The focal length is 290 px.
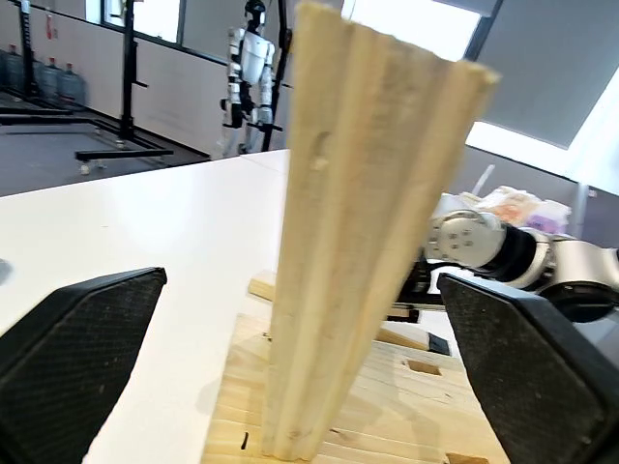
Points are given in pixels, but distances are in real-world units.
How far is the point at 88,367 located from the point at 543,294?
1.138 feet

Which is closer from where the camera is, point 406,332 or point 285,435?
point 285,435

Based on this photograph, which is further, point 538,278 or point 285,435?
point 538,278

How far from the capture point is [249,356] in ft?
0.868

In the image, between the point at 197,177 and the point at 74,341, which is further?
the point at 197,177

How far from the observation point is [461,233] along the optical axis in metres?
0.270

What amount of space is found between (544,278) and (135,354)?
33.5cm

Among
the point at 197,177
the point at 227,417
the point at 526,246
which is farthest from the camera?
the point at 197,177

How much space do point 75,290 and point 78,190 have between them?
48.5cm

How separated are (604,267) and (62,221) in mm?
585

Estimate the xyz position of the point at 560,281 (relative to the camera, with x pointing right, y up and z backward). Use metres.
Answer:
(0.230, -0.026, -0.269)

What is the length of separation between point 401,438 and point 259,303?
197 millimetres

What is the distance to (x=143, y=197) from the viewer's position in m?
0.481

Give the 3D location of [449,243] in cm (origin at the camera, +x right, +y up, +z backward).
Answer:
(13.1, 0.9, -27.4)

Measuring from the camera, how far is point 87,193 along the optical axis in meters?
0.441

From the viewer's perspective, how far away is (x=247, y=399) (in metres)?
0.226

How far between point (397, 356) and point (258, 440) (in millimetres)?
165

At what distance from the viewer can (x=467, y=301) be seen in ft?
0.269

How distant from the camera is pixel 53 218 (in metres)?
0.367

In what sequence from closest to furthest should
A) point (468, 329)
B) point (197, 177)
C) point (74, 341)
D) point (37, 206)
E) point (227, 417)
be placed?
point (74, 341), point (468, 329), point (227, 417), point (37, 206), point (197, 177)

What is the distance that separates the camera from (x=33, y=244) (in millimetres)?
321

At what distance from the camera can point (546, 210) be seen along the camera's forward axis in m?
0.995

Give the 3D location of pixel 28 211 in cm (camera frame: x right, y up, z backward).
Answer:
(-35.0, 5.3, -36.4)
